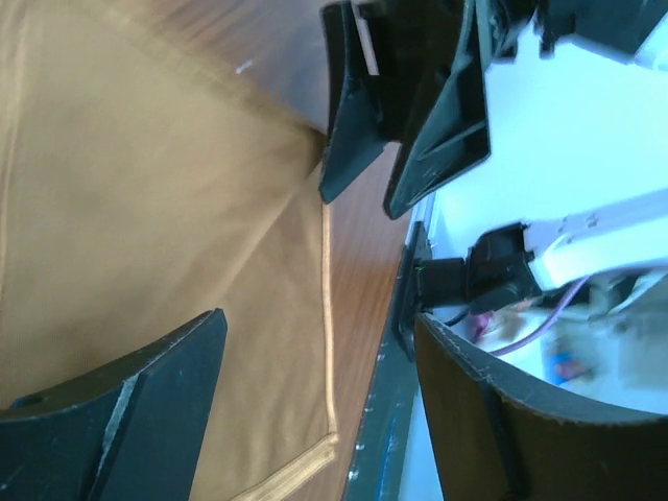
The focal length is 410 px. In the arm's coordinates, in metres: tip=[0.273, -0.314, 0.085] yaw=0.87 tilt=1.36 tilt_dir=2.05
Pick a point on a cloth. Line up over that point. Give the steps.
Cloth: pixel (161, 200)
Going straight down, the gripper lands at: (179, 330)
Error right in the picture ≈ -0.021 m
Error up in the picture ≈ 0.054 m
Picture right, in the arm's axes = (cos(yaw), sin(yaw)) = (cos(0.87), sin(0.87)) = (0.645, 0.764)
Picture up, in the arm's axes = (-sin(yaw), cos(yaw)) = (-0.764, 0.645)
Move = error right × picture right + error up × picture up = -0.021 × (0.645, 0.764) + 0.054 × (-0.764, 0.645) = (-0.055, 0.019) m
New position = tip + move = (0.273, -0.314) + (-0.055, 0.019) = (0.218, -0.295) m
Length of the move = √((-0.055)² + 0.019²) = 0.058 m
Already lined up (within 0.02 m)? 0.058 ≥ 0.02, so no
